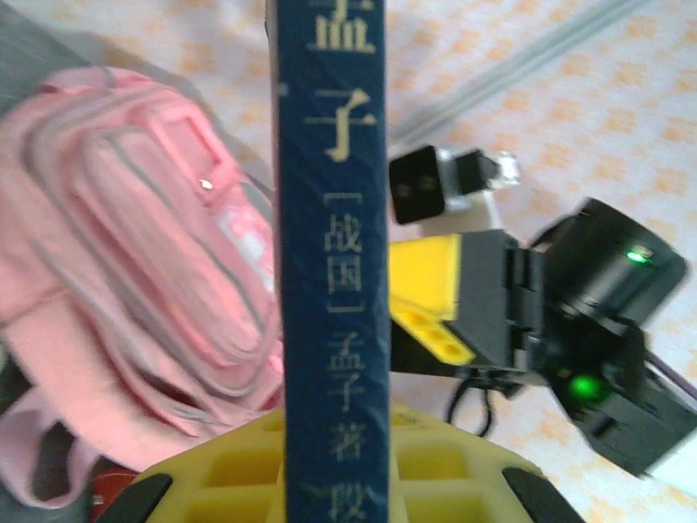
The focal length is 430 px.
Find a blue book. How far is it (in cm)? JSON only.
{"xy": [328, 44], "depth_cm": 4.8}
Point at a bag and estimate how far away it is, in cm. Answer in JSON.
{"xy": [142, 321], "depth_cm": 28.9}
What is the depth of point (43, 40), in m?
0.46
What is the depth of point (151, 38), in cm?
53.5
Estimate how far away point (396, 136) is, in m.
0.91
